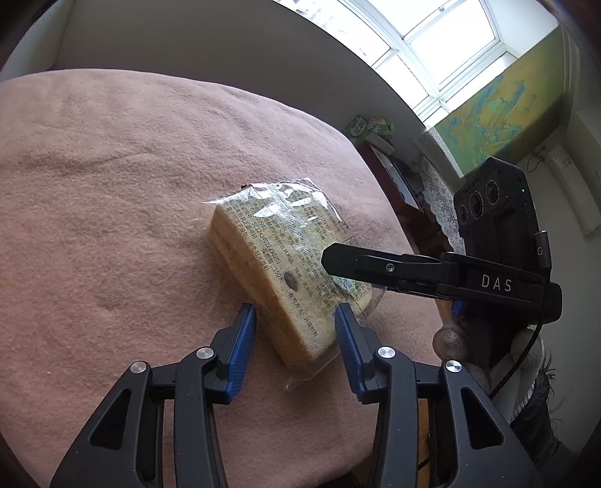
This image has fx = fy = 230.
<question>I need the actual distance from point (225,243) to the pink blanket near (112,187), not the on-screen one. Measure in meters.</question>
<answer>About 0.087 metres.</answer>
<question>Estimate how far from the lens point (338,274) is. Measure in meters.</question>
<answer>It's roughly 0.132 metres from the lens.</answer>
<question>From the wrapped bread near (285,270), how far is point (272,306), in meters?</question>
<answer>That's roughly 0.020 metres.</answer>
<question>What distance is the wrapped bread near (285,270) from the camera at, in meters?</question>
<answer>Looks like 0.121 metres.</answer>
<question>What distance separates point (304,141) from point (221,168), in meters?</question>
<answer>Straight line: 0.155 metres.</answer>
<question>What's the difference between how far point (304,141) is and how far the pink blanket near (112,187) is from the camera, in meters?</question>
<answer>I'd say 0.176 metres.</answer>
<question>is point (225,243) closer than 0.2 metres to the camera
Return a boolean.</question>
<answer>True</answer>
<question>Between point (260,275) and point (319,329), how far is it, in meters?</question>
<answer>0.041 metres or so.</answer>
